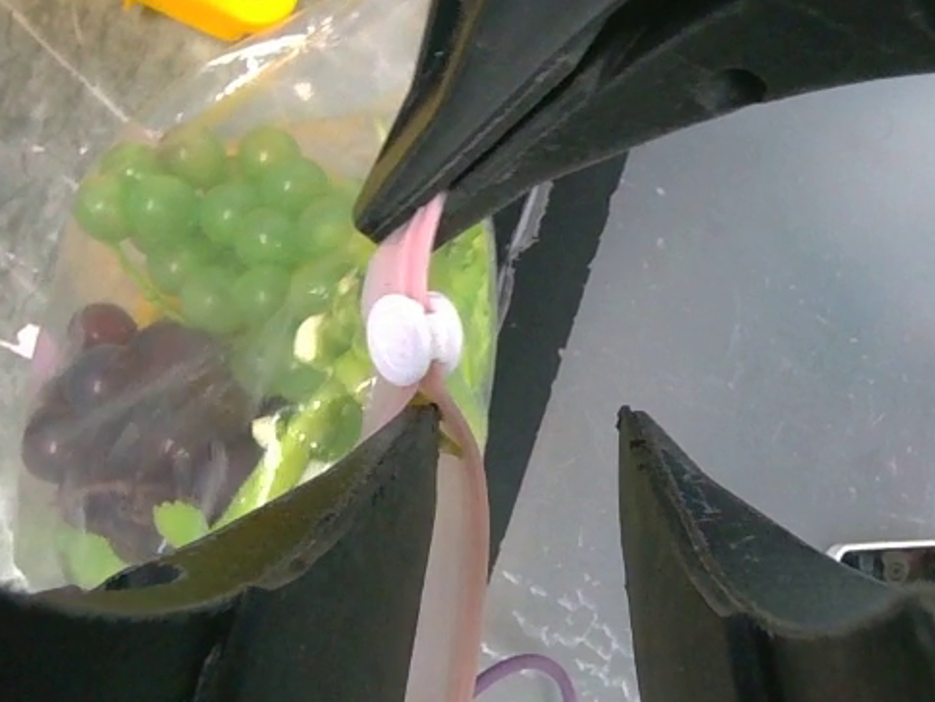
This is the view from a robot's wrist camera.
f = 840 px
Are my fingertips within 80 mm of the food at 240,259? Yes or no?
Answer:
No.
